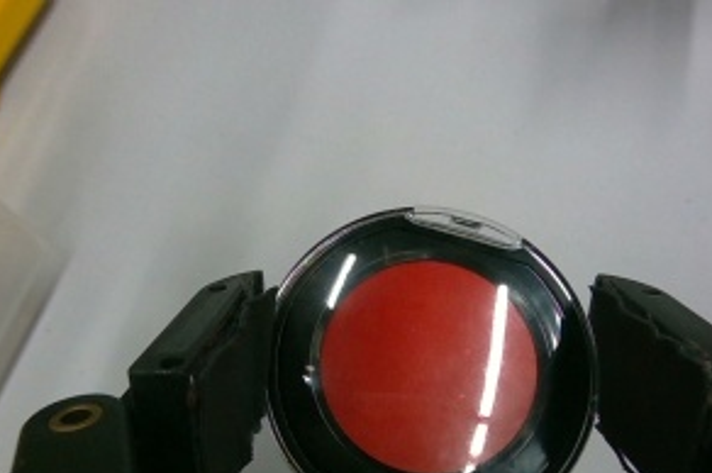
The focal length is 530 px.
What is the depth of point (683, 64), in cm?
24.2
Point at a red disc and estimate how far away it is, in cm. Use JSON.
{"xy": [425, 347], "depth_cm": 8.7}
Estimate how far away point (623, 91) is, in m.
0.24
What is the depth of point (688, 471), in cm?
6.5
